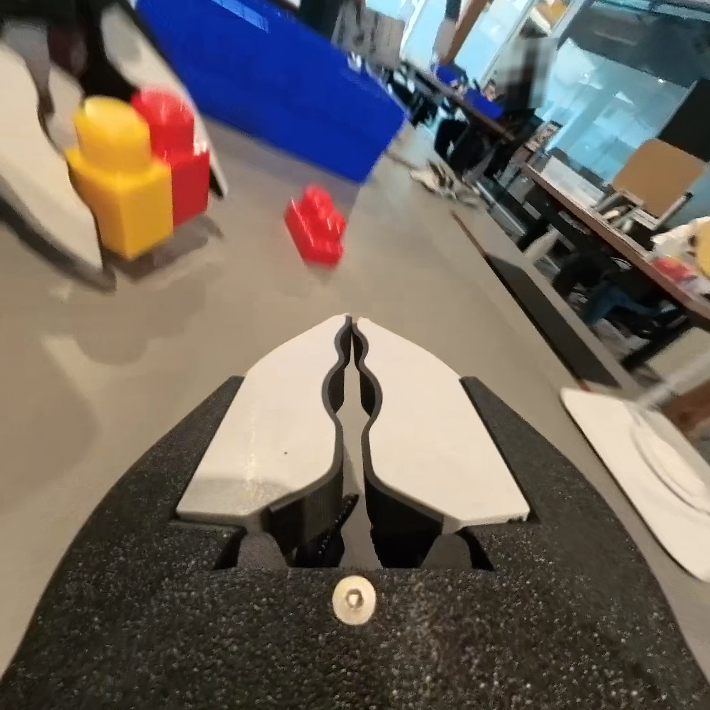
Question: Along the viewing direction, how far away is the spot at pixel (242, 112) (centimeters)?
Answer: ~39.6 centimeters.

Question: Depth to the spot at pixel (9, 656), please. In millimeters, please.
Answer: ~99 millimeters.

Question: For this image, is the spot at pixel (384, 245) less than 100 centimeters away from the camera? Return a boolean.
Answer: True

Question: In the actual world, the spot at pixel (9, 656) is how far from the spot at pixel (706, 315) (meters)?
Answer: ~1.977 meters.

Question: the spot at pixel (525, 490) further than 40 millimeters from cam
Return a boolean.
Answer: True

